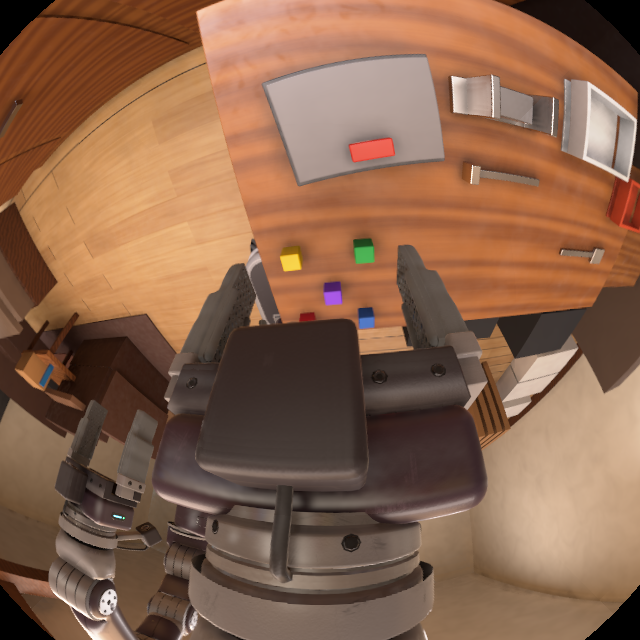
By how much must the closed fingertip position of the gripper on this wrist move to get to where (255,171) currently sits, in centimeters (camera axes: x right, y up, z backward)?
(-8.0, 15.2, -10.8)

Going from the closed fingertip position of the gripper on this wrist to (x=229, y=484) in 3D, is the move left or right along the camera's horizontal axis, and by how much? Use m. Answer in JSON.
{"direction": "left", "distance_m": 0.024}

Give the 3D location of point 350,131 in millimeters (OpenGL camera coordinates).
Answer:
(28, 172, -182)

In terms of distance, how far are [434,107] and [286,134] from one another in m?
0.142

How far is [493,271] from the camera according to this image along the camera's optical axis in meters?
0.351

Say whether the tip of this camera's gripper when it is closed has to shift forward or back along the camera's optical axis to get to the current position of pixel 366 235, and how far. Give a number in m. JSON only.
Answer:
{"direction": "forward", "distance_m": 0.171}

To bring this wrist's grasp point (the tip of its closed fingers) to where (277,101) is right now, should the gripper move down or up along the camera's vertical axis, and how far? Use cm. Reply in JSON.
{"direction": "up", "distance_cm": 16.4}

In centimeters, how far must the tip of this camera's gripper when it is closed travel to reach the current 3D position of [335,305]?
26.6

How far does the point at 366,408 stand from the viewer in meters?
0.062

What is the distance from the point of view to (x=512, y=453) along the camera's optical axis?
2785 millimetres

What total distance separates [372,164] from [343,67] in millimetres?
101

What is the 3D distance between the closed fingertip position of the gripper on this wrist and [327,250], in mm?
202

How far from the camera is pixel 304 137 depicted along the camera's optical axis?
18.8cm

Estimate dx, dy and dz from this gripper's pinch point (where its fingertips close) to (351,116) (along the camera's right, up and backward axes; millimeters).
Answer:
(27, 151, -16)

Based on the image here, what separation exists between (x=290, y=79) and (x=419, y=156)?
0.141 metres

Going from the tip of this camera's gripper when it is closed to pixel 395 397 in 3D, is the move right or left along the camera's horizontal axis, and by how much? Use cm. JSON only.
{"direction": "right", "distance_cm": 1.9}

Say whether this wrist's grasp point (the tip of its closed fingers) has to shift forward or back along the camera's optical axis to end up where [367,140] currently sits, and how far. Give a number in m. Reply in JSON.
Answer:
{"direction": "forward", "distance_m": 0.026}

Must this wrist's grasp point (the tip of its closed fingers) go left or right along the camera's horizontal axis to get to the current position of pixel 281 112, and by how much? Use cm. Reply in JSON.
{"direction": "left", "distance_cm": 3.6}

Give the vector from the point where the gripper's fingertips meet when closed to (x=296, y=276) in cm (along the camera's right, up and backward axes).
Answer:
(-3.7, 3.6, -22.4)

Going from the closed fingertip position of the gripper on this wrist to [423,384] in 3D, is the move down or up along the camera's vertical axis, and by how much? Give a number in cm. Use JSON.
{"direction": "down", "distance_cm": 4.9}
